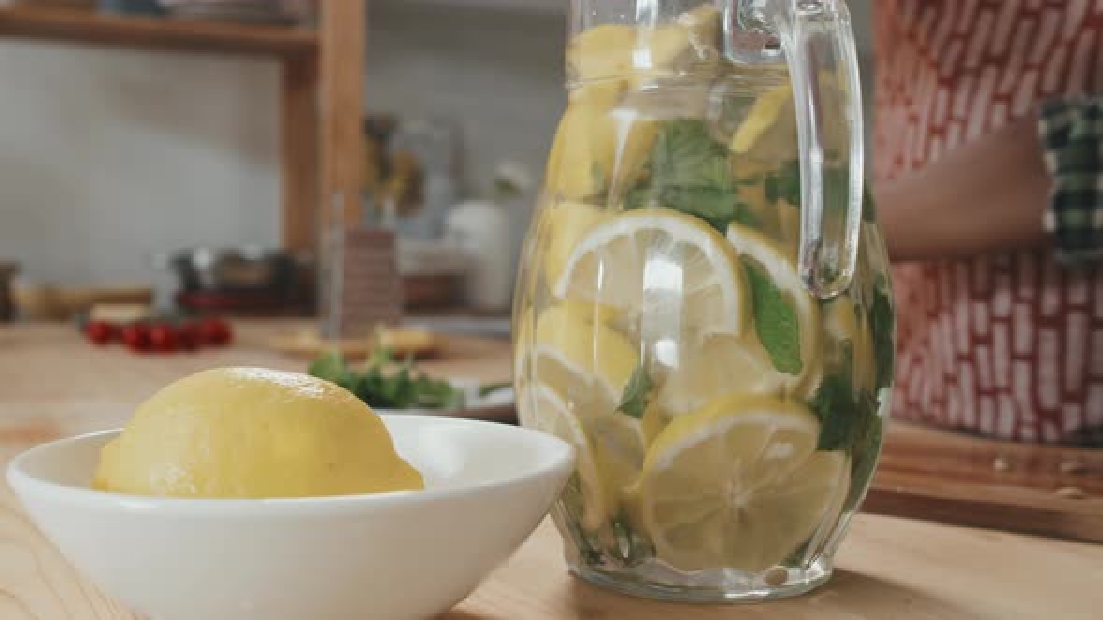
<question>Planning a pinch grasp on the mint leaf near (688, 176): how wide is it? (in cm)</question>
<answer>3.2 centimetres</answer>
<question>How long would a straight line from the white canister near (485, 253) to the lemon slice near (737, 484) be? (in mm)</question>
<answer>1807 millimetres</answer>
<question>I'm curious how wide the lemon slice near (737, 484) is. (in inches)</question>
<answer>2.4 inches</answer>
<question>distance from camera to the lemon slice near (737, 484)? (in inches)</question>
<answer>23.4 inches</answer>
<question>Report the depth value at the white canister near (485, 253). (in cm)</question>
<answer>239.2 centimetres</answer>
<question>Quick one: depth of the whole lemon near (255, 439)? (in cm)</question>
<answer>55.8 centimetres</answer>
